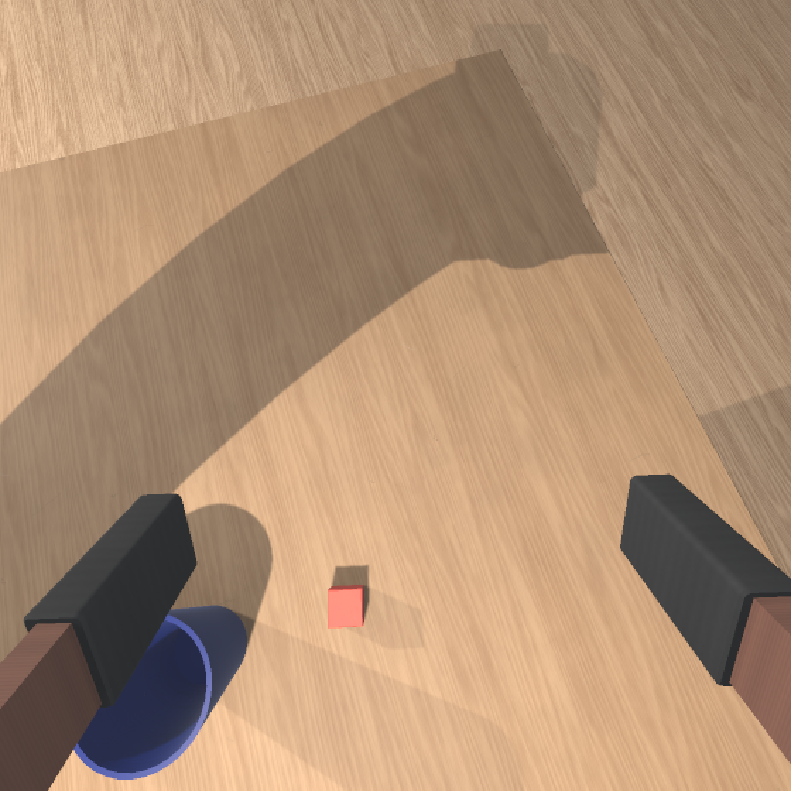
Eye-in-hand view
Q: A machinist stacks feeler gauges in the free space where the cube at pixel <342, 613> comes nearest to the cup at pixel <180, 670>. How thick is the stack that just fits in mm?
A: 63
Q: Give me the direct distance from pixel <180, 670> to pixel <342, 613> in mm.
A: 133
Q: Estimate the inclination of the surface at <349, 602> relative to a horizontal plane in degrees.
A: 0
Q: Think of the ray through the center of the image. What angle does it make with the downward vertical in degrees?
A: 16
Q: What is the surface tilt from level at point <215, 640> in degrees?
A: 83
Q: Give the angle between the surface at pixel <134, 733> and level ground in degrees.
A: 83
